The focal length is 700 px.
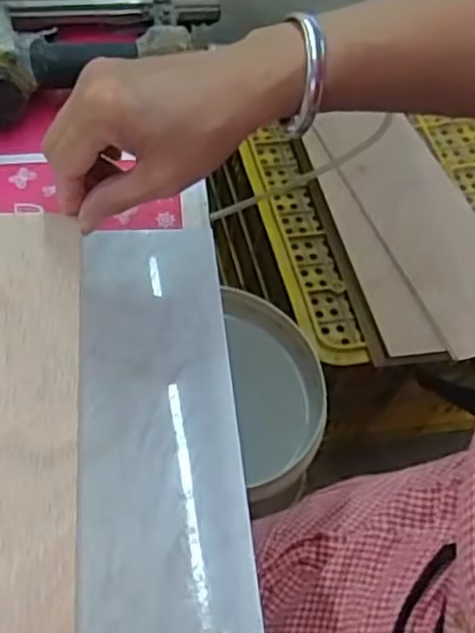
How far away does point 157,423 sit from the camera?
41.9cm

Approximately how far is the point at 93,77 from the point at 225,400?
20.6 cm

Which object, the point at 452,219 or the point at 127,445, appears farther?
the point at 452,219

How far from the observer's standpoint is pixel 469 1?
1.226 ft

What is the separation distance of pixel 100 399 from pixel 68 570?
13.8 centimetres

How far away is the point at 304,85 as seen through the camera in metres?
0.368

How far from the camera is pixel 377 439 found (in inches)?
46.27

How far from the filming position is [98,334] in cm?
44.0

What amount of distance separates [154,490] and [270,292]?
2.269 ft

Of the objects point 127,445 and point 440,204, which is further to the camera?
point 440,204

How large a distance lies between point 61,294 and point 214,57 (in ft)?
0.484

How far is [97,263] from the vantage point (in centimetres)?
46.8

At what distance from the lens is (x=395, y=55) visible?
36.8 centimetres

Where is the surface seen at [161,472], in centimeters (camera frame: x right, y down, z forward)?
(-4.5, 9.1, 40.5)

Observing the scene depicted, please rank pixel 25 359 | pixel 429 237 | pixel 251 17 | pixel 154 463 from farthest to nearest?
pixel 251 17 → pixel 429 237 → pixel 154 463 → pixel 25 359

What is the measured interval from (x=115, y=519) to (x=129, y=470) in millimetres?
30

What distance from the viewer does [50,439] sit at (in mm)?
324

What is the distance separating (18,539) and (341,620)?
21.1cm

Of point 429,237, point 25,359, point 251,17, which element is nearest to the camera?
point 25,359

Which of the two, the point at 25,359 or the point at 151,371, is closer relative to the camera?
the point at 25,359

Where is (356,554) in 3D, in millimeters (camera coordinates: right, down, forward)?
(68, 142, 437)

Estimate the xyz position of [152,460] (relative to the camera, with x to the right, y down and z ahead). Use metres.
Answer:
(-0.051, 0.084, 0.407)

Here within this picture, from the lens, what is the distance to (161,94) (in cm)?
34.7
